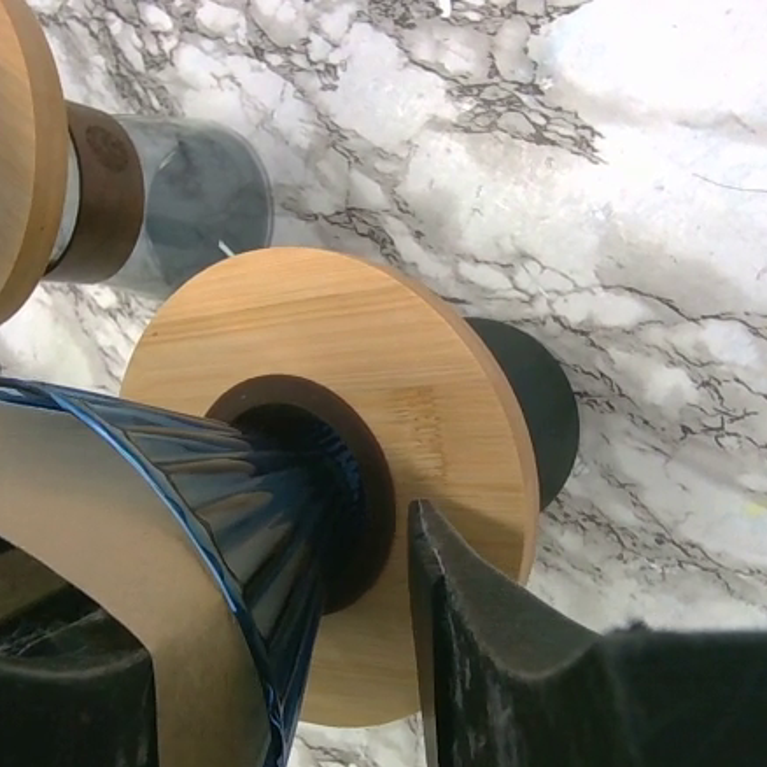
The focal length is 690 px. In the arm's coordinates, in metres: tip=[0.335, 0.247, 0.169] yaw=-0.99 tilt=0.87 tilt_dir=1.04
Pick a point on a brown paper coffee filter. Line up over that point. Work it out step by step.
Brown paper coffee filter: pixel (23, 473)
Where the gripper would land: (369, 505)
Gap right in the image: about -0.020 m
Gap up in the image: about 0.018 m
Image right, in the arm's axes = (cos(yaw), sin(yaw)) = (cos(-0.99), sin(-0.99)) = (0.549, -0.836)
Image up, in the arm's axes = (-sin(yaw), cos(yaw)) = (0.836, 0.549)
Move = gap right * image right + gap up * image up = -0.020 * (0.549, -0.836) + 0.018 * (0.836, 0.549) = (0.004, 0.027) m
Target = tip + move = (0.335, 0.247) + (0.004, 0.027) = (0.339, 0.274) m
Distance to move = sqrt(0.004^2 + 0.027^2) = 0.027 m
Lined up before the move (within 0.02 m)? 0.027 >= 0.02, so no
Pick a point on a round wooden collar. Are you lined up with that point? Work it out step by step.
Round wooden collar: pixel (330, 319)
Where the gripper would land: (369, 505)
Gap right in the image: about -0.009 m
Gap up in the image: about 0.042 m
Image right, in the arm's axes = (cos(yaw), sin(yaw)) = (cos(-0.99), sin(-0.99)) = (0.549, -0.836)
Image up, in the arm's axes = (-sin(yaw), cos(yaw)) = (0.836, 0.549)
Move = gap right * image right + gap up * image up = -0.009 * (0.549, -0.836) + 0.042 * (0.836, 0.549) = (0.030, 0.031) m
Target = tip + move = (0.335, 0.247) + (0.030, 0.031) = (0.365, 0.278) m
Distance to move = sqrt(0.030^2 + 0.031^2) = 0.043 m
Lined up (within 0.02 m)? 0.043 >= 0.02, so no
